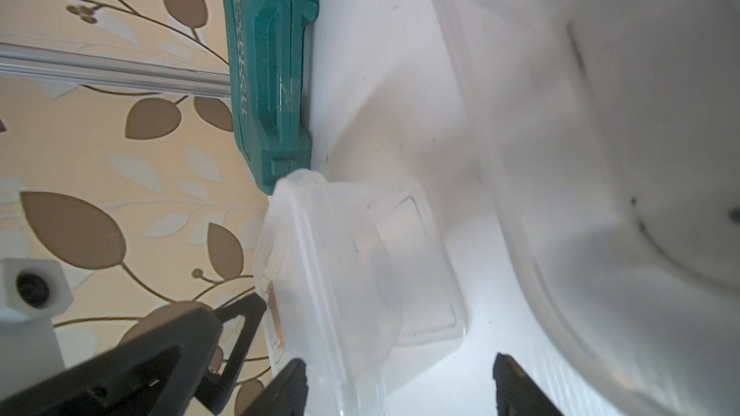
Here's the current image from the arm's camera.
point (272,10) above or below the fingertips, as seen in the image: above
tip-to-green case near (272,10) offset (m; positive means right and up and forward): -0.114, 0.136, 0.235
